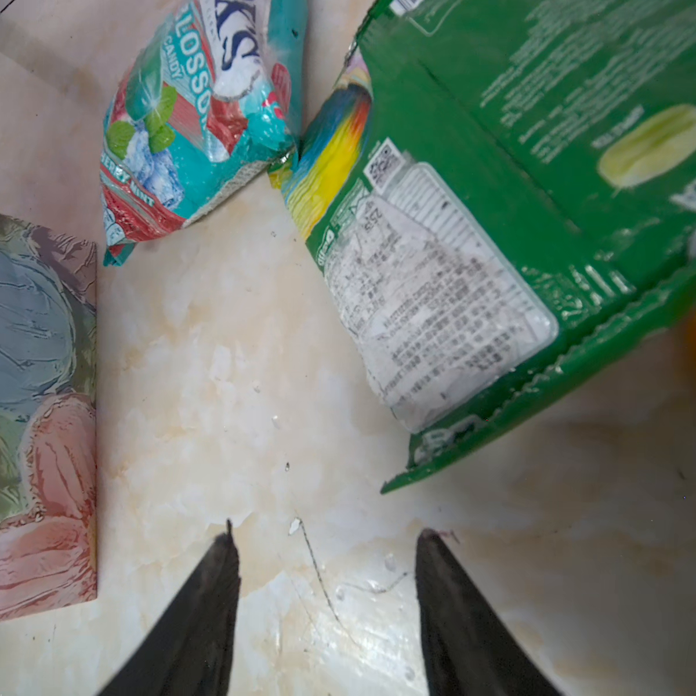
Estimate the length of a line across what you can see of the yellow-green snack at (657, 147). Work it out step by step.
True size ≈ 1.1 cm
Edge pixels: (641, 124), (671, 168)
Size in the image = √((671 - 641)² + (168 - 124)²) = 53 px
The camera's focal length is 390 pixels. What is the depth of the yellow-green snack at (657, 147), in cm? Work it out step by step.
Depth = focal length × true size / size in the image = 390 × 1.1 / 53 = 8.1 cm
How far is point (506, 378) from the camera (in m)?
0.095
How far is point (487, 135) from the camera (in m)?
0.099
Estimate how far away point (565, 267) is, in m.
0.085
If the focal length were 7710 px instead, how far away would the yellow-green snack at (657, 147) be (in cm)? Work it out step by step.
Depth = focal length × true size / size in the image = 7710 × 1.1 / 53 = 160.0 cm
